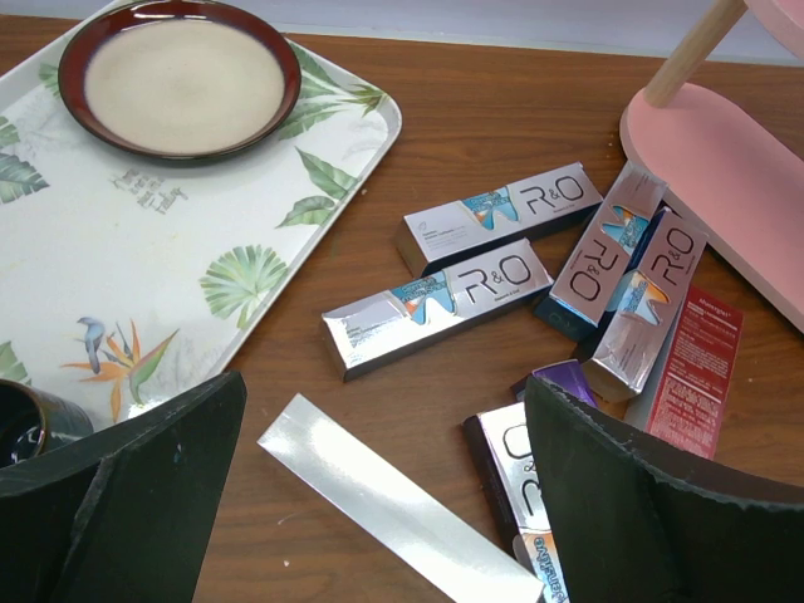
Should an alarm that triggers when the mug is right of the gripper in the camera view stay silent?
yes

After a top-bottom mirror of this image, would the mug sit in the left or right half?
left

